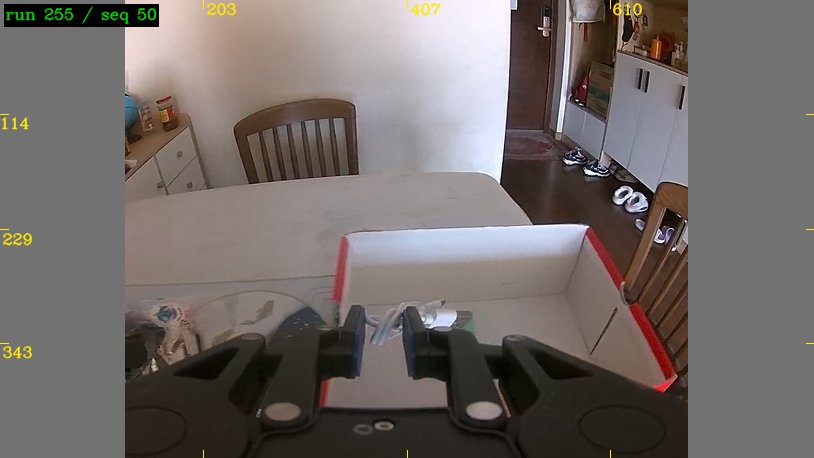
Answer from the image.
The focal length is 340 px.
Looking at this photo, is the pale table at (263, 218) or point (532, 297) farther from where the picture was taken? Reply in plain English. It would be the pale table at (263, 218).
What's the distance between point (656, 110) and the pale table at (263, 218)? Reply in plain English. Close to 2249 millimetres.
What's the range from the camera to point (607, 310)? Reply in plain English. Point (607, 310) sits about 306 millimetres away.
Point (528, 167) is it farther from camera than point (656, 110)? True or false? true
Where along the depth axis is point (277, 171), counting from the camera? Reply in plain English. Approximately 1264 millimetres.
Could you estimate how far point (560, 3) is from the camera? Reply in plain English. Close to 2277 millimetres.
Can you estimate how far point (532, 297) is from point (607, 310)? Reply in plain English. Estimated: 120 millimetres.
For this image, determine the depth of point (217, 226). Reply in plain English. Depth: 566 millimetres.
